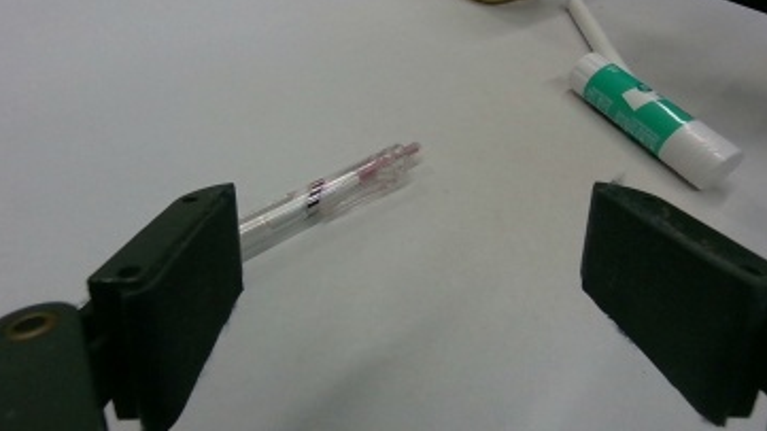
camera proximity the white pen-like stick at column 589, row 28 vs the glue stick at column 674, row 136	the glue stick
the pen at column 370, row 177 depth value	0.207 meters
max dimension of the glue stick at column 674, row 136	0.095 meters
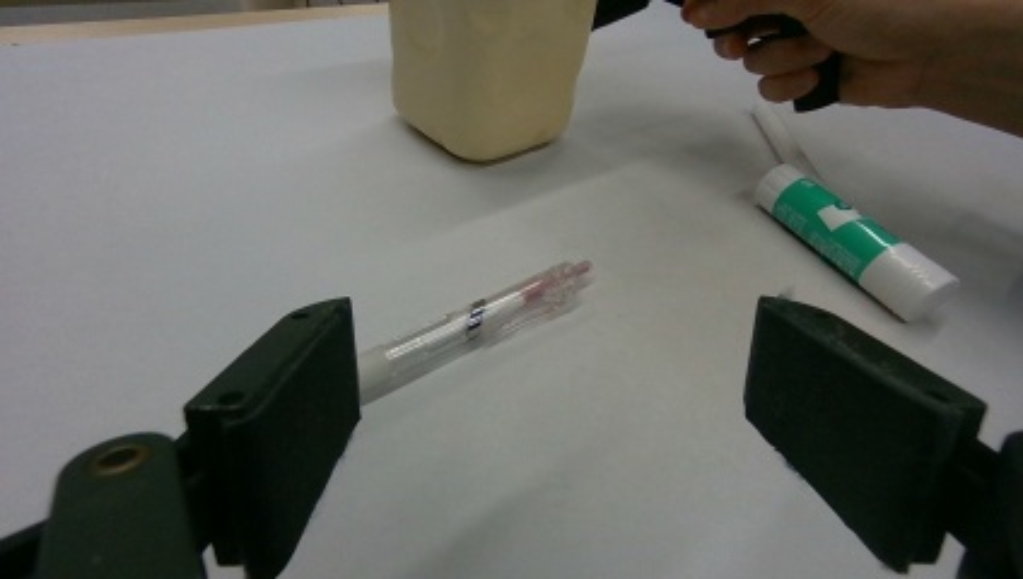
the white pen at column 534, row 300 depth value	0.209 meters
